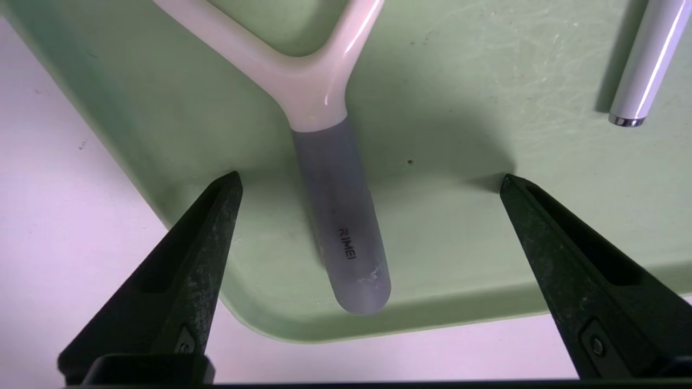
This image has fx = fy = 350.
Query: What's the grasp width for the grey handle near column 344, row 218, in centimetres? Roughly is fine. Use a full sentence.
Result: The real-world width of the grey handle near column 344, row 218 is close to 2 centimetres.
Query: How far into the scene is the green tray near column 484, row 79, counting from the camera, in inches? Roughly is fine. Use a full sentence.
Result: The estimated depth of the green tray near column 484, row 79 from the camera is 4 inches.
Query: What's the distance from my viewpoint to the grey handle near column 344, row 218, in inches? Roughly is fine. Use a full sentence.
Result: From the lens, the grey handle near column 344, row 218 is about 4 inches away.
